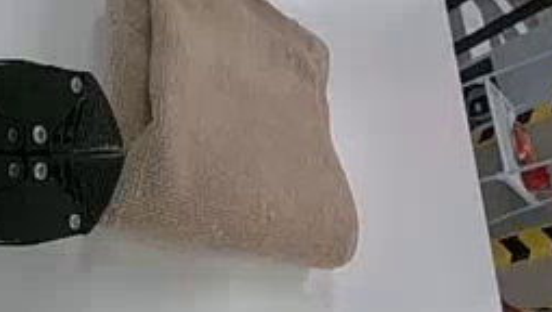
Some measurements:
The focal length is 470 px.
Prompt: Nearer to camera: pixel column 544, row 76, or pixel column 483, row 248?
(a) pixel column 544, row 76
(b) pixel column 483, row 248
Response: (b) pixel column 483, row 248

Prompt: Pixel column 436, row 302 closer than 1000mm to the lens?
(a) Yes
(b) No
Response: (a) Yes

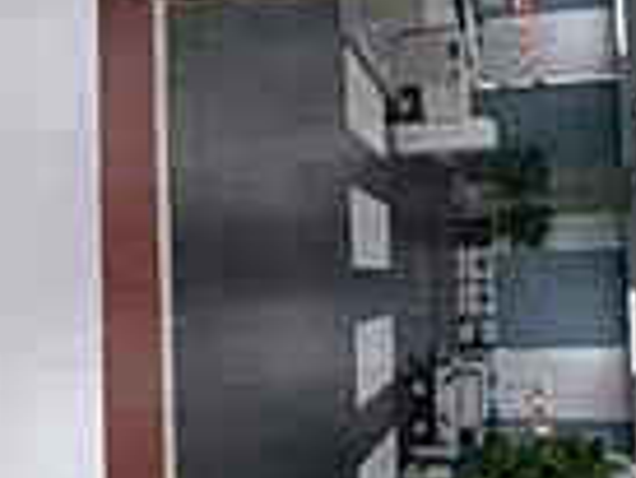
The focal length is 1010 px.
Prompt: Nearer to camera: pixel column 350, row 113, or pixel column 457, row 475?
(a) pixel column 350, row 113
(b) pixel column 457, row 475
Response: (a) pixel column 350, row 113

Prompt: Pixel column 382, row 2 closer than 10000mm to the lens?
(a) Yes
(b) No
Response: (a) Yes

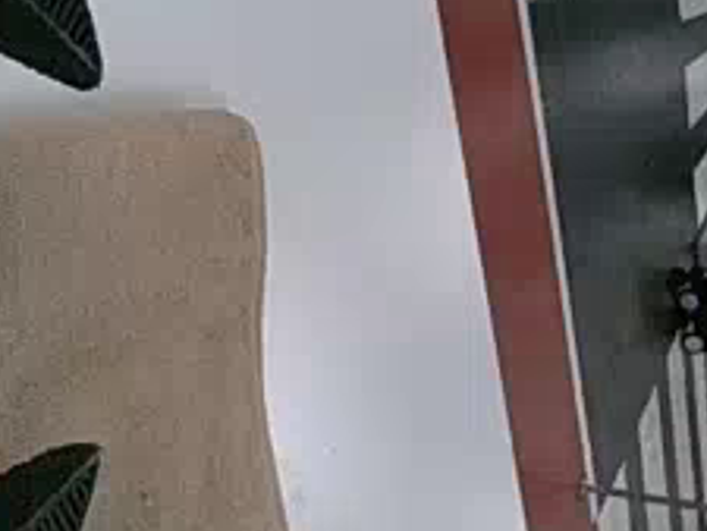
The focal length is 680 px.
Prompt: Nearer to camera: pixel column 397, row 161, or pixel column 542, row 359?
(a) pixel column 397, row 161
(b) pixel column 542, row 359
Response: (a) pixel column 397, row 161

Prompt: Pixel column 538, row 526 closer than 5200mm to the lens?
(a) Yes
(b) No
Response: (a) Yes

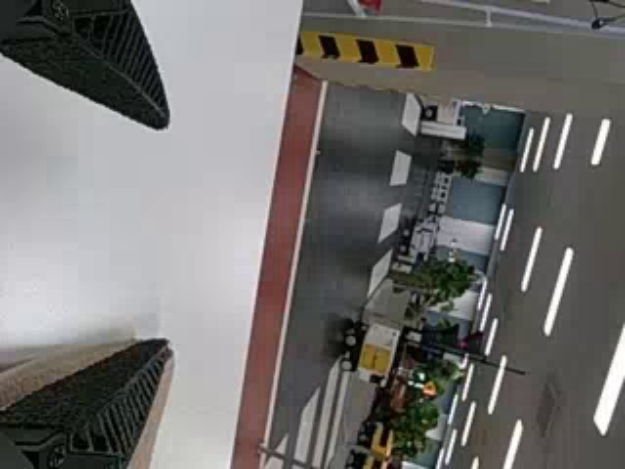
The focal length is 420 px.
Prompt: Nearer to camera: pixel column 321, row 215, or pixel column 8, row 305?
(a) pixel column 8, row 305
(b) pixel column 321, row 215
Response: (a) pixel column 8, row 305

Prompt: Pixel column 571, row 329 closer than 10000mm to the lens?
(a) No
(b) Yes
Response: (b) Yes

